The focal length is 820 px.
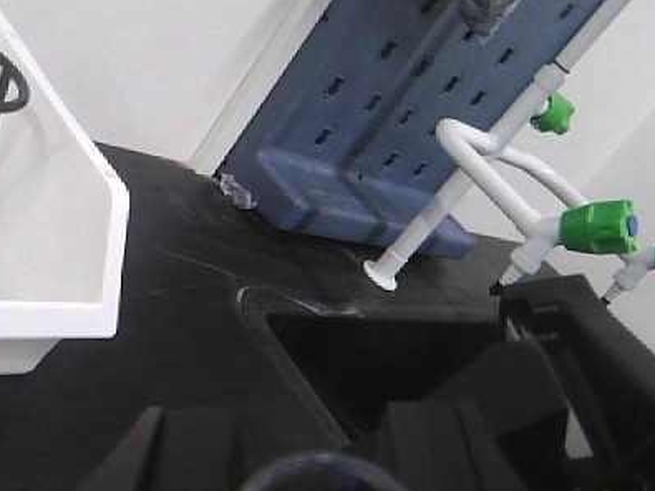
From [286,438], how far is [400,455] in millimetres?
460

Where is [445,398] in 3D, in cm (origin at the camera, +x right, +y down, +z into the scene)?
(3.6, 4.7, 25.2)

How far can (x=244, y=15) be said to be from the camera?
724 mm

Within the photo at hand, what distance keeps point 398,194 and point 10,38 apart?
58.8cm

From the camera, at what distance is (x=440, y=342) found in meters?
0.864

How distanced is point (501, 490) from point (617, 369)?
17.1cm

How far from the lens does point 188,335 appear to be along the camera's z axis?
1.869ft

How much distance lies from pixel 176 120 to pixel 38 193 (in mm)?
329

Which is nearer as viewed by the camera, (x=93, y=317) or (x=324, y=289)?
(x=93, y=317)

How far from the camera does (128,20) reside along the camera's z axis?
25.80 inches

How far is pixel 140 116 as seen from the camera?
734 millimetres

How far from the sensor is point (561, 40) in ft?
3.289

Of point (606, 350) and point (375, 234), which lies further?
point (375, 234)

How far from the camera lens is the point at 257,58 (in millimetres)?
766

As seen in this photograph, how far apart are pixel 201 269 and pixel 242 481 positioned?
1.861ft

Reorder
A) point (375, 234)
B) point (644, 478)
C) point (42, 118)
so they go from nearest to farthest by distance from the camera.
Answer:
point (644, 478)
point (42, 118)
point (375, 234)

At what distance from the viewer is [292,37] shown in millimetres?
759

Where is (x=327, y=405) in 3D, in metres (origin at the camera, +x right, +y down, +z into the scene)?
(0.000, 0.121, 0.614)

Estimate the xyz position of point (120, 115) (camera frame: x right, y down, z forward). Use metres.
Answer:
(-0.183, -0.115, 0.720)

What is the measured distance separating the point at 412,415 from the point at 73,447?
1.160ft

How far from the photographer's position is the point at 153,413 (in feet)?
0.364

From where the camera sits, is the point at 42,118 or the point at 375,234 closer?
the point at 42,118

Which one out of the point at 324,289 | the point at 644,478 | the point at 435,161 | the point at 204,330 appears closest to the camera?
the point at 644,478
